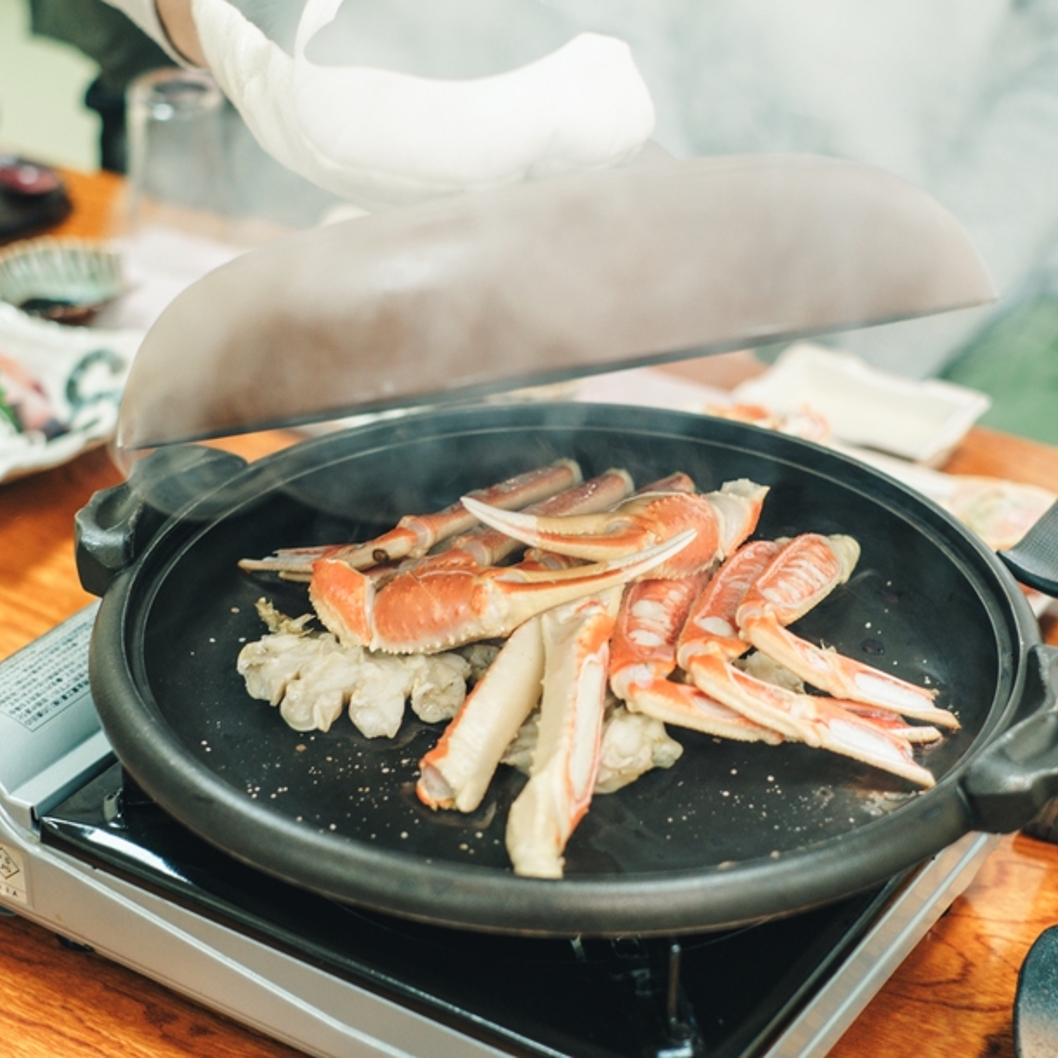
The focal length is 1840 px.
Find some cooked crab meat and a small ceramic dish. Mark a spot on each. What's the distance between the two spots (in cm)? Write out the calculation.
Cooked crab meat: at (460, 597), depth ≈ 69.1 cm
Small ceramic dish: at (868, 403), depth ≈ 102.3 cm
Difference in the image plane ≈ 24.9 cm
Depth difference = 102.3 - 69.1 = 33.2 cm
Distance = √(difference in the image plane² + depth difference²) = √(24.9² + 33.2²) = 41.5 cm
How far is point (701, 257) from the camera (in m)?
0.600
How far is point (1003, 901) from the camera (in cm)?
74.3
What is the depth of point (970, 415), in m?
0.985
